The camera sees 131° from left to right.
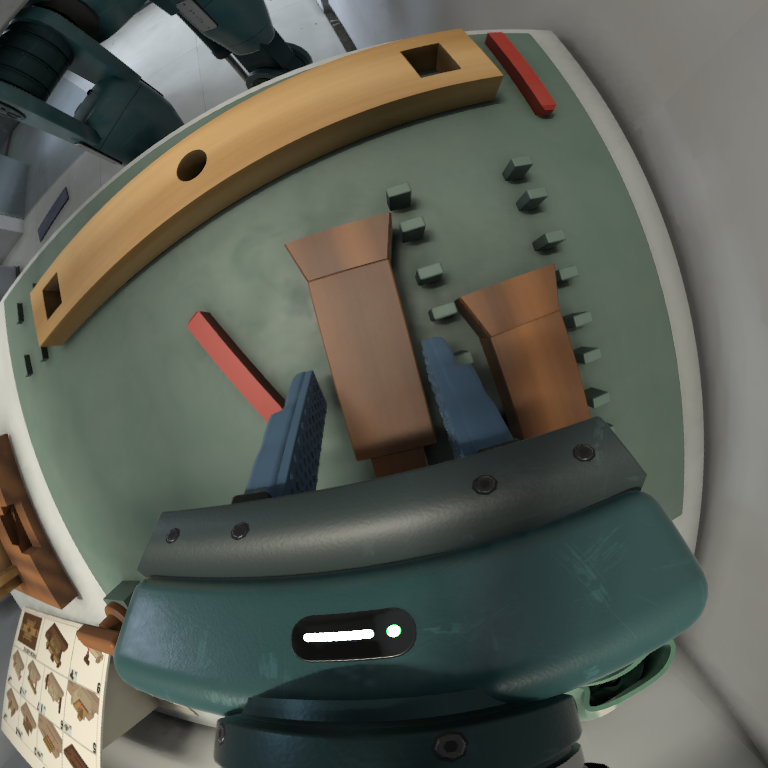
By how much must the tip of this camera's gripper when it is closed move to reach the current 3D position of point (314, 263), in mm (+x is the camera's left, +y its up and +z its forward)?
(27, 52, -3)

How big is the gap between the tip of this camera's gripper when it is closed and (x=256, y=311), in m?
0.08

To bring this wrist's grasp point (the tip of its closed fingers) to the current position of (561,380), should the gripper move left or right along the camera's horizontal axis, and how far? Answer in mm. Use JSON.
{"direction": "right", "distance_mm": 93}

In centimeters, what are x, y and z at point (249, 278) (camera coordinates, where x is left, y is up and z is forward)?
(7.7, 6.0, 17.5)

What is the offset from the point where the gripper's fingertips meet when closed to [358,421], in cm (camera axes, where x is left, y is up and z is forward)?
(0.7, -2.3, 0.6)

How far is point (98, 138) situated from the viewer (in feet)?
0.71

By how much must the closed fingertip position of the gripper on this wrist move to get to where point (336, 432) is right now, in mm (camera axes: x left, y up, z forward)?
(21, -32, 32)

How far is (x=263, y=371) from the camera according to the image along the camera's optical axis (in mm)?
182

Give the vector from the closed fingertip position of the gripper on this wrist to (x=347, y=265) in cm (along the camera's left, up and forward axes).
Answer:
(1.1, 5.0, -0.4)

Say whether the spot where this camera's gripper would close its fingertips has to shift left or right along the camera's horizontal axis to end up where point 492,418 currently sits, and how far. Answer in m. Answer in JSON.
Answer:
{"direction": "right", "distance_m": 0.036}

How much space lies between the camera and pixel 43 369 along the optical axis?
193mm

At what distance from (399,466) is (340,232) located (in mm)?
116

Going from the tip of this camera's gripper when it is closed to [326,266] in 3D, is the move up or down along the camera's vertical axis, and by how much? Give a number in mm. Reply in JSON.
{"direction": "up", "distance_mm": 50}

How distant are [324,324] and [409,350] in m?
0.04

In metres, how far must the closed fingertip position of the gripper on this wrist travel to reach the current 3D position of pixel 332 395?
0.04

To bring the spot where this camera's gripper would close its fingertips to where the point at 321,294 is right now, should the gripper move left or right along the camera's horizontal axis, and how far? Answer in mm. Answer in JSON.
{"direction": "left", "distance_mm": 24}

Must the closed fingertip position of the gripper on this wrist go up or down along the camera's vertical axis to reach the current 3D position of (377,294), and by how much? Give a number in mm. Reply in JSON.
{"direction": "up", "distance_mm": 36}

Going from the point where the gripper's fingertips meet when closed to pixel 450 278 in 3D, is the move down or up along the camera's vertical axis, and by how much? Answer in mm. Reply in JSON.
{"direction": "up", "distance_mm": 51}

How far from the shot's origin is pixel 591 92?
0.15 metres

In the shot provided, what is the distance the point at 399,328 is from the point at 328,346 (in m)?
0.03
